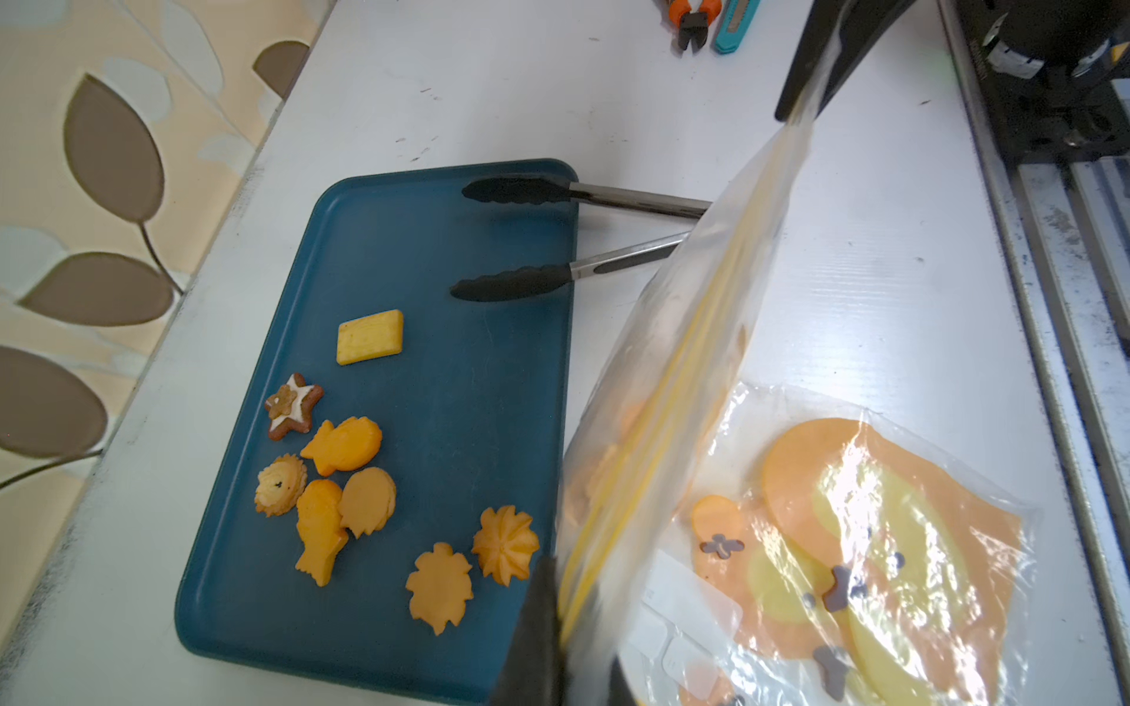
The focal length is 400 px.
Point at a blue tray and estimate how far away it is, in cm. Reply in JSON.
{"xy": [465, 400], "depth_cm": 29.3}
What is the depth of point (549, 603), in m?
0.08
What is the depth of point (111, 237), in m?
0.37
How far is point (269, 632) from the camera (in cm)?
26.4
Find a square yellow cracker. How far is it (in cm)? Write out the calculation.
Location: (371, 336)
Edges: (337, 344), (402, 330)
Size in pixels = √((402 − 337)² + (344 − 330)²) = 66 px
Actual size ≈ 5.7 cm
Distance from the camera = focal length × actual size / size in pixels = 400 × 5.7 / 66 = 34.5 cm
